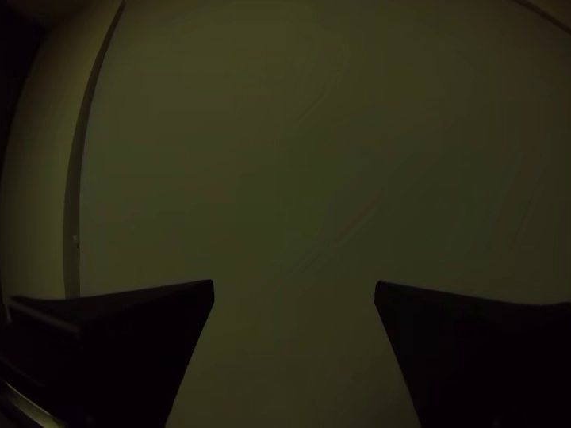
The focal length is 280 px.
I want to know how far the spot at pixel (308,352) is from the camera. Roughly is fine. Don't use digits.
four hundred thirty-six millimetres
Measure how far the spot at pixel (165,264) and the spot at pixel (317,109) are from each other. Roughly is fine. Don't use digits.
three hundred ninety-four millimetres
Please compute the straight-line distance between the spot at pixel (396,395) and the spot at pixel (388,256). Roughly is fine. Don't use digits.
two hundred eighty-four millimetres
Work out how far the spot at pixel (165,264) is from the camera's viewpoint. Roughly is fine. Don't use digits.
four hundred seventy-two millimetres
What's the distance to the spot at pixel (342,320) from the camera position? Roughly is fine. Don't use digits.
four hundred thirty-four millimetres
Report the depth value at the spot at pixel (396,395). Roughly is fine. Don't use digits.
four hundred thirteen millimetres
What's the depth of the spot at pixel (388,256) in this frame? Roughly is fine. Don't use digits.
four hundred thirty-two millimetres
